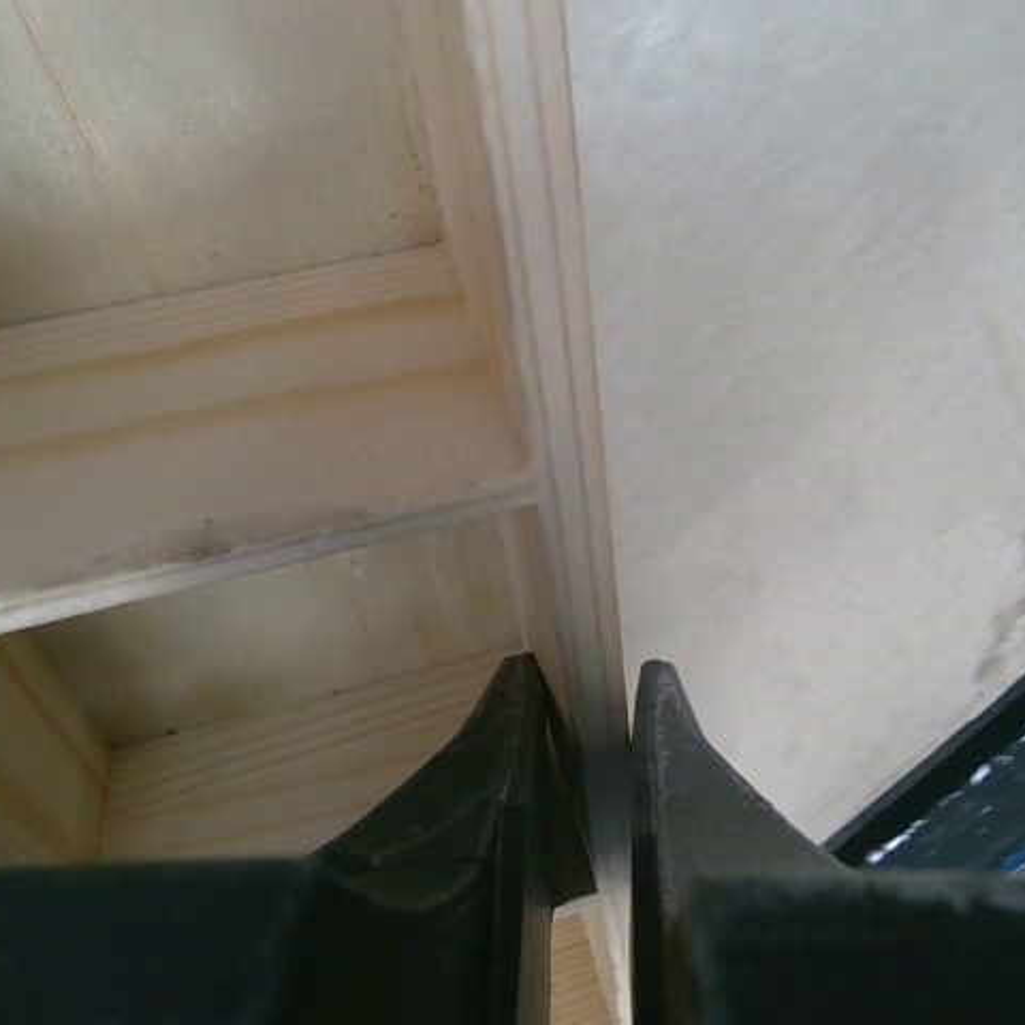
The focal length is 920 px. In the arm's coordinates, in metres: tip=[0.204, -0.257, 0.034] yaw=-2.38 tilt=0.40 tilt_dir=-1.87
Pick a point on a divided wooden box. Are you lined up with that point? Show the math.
Divided wooden box: at (165, 458)
Where the gripper would land: (558, 561)
Offset right in the image ≈ -0.051 m
Offset up in the image ≈ 0.054 m
Image right, in the arm's axes = (cos(yaw), sin(yaw)) = (cos(-2.38), sin(-2.38)) = (-0.724, -0.690)
Image up, in the arm's axes = (-sin(yaw), cos(yaw)) = (0.690, -0.724)
Move = offset right × image right + offset up × image up = -0.051 × (-0.724, -0.690) + 0.054 × (0.690, -0.724) = (0.074, -0.004) m
New position = tip + move = (0.204, -0.257) + (0.074, -0.004) = (0.278, -0.261) m
Length of the move = √(0.074² + (-0.004)²) = 0.074 m
Lined up (within 0.02 m)? 0.074 ≥ 0.02, so no
